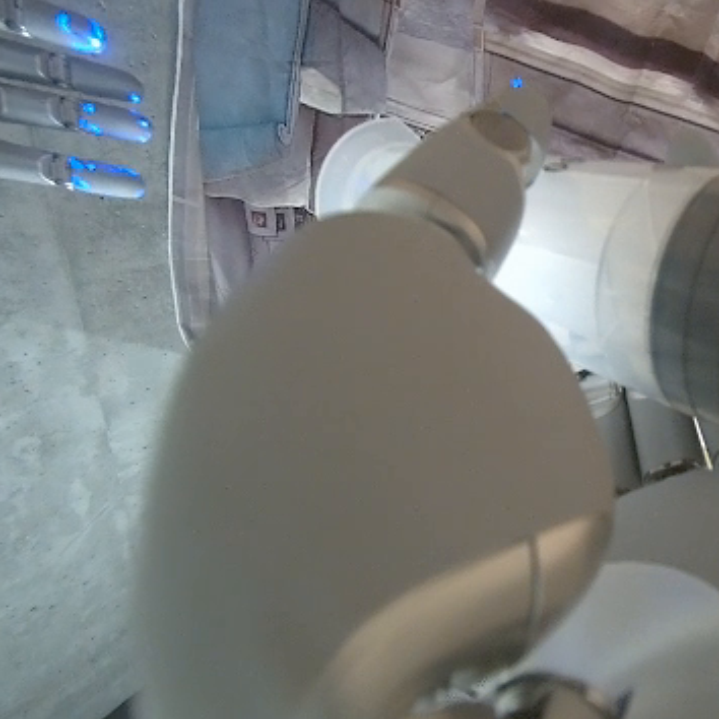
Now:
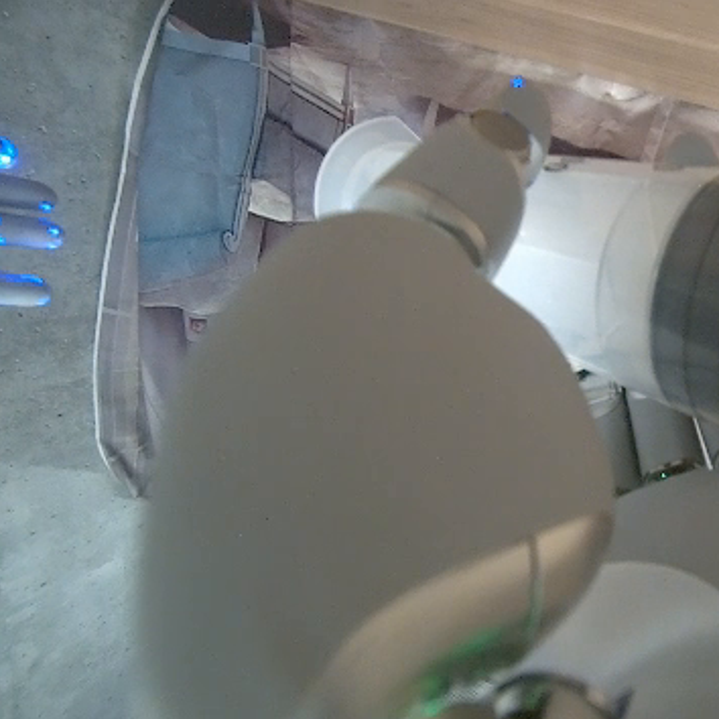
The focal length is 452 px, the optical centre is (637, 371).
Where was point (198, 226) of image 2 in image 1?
[252, 116]
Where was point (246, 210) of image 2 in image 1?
[297, 100]
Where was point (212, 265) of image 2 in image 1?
[268, 157]
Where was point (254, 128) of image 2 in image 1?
[302, 10]
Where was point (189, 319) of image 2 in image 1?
[250, 212]
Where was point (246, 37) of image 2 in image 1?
out of view
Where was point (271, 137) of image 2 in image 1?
[318, 19]
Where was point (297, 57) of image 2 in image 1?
out of view
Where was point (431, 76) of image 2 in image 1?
out of view
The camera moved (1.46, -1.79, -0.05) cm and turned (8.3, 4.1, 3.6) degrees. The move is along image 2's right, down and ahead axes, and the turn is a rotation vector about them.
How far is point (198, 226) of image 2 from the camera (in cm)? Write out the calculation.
Same point in image 1: (252, 116)
Lens distortion: small, but non-square pixels can throw off triangulation
Depth ≈ 71.8 cm
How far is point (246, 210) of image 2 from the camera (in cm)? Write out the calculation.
Same point in image 1: (297, 100)
Lens distortion: small, but non-square pixels can throw off triangulation
Depth ≈ 73.3 cm
